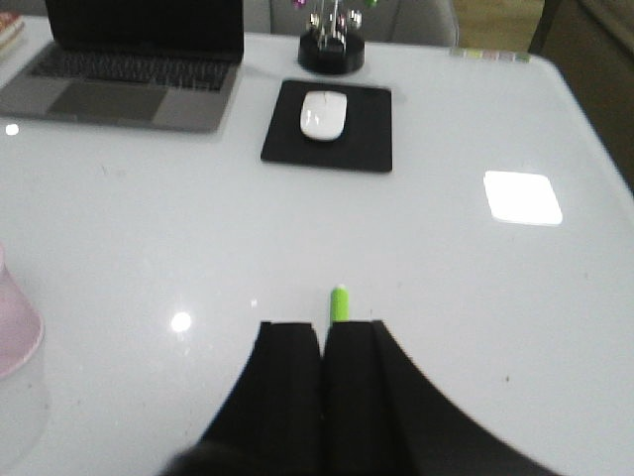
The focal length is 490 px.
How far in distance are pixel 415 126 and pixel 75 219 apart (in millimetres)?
429

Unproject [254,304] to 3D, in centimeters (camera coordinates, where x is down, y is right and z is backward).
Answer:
(7.2, -5.5, -44.9)

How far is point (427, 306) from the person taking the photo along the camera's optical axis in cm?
45.7

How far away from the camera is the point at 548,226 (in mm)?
536

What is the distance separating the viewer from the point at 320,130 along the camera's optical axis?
607mm

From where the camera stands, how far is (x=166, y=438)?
1.203 feet

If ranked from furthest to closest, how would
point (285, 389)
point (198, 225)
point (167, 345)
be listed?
point (198, 225) > point (167, 345) > point (285, 389)

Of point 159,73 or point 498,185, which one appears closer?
point 498,185

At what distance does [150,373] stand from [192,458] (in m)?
0.36

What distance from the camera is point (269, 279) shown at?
0.47m

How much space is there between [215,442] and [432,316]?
0.40 m

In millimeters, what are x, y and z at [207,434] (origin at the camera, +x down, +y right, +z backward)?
(34, -17, -80)

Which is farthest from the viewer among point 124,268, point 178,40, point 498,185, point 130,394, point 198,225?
point 178,40

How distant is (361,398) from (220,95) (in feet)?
2.06

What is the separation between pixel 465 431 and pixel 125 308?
0.41 m

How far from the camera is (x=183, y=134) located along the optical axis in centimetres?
61.7

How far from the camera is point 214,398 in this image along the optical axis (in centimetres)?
38.9

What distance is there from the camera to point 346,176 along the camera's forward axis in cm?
57.7

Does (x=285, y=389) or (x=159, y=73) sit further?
(x=159, y=73)

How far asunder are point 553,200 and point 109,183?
0.50 metres

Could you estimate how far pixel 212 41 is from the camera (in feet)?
2.44

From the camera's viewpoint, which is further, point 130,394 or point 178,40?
point 178,40

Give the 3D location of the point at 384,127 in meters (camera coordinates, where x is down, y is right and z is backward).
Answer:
(-0.131, 0.094, -0.647)
